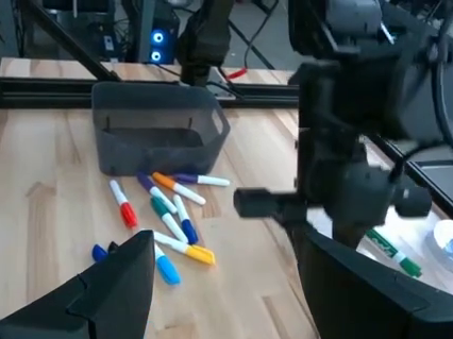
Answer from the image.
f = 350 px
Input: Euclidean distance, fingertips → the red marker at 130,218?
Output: Around 0.355 metres, I'd say.
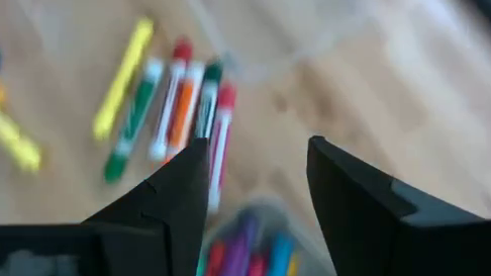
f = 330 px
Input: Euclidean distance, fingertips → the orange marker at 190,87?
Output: Around 0.222 metres, I'd say.
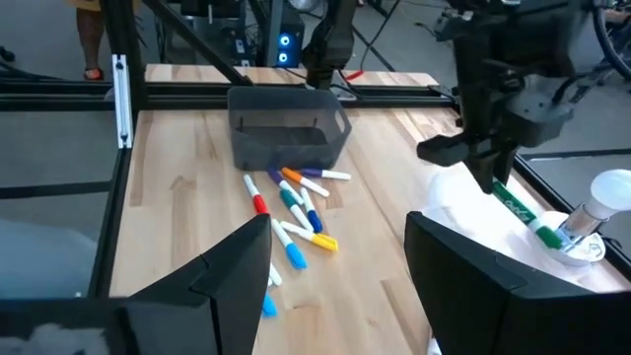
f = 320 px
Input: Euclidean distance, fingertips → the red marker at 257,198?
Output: Around 0.379 metres, I'd say.
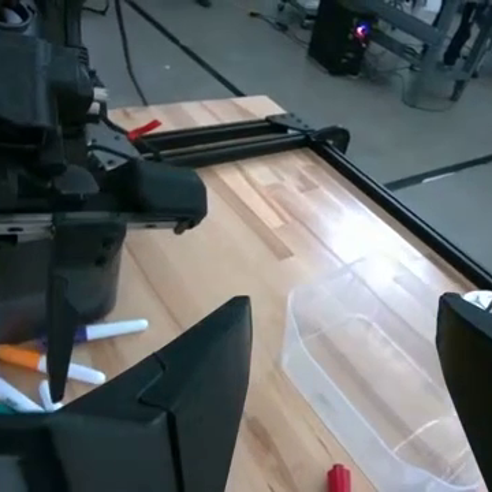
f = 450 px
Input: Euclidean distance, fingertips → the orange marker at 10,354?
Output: Around 0.351 metres, I'd say.
